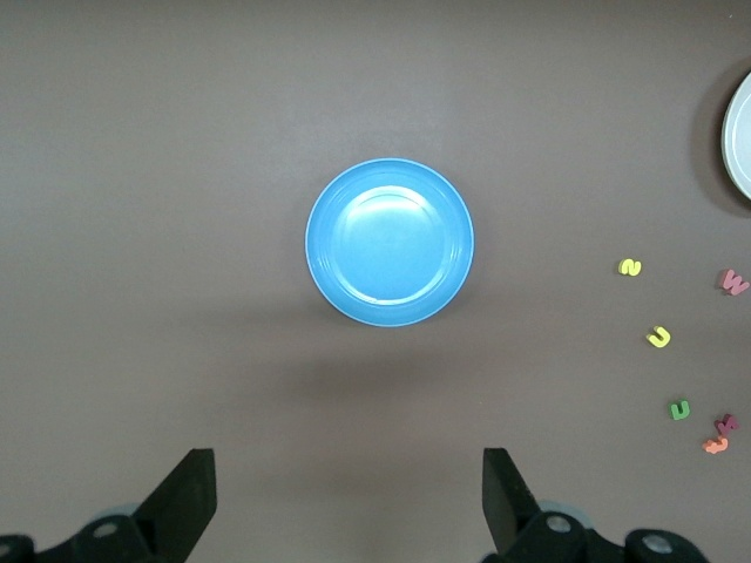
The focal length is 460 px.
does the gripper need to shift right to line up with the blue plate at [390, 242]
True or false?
true

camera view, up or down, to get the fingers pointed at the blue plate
up

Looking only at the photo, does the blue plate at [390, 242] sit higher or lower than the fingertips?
higher

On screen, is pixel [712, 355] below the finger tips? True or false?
false

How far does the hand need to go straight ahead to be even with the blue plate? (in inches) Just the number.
15.5

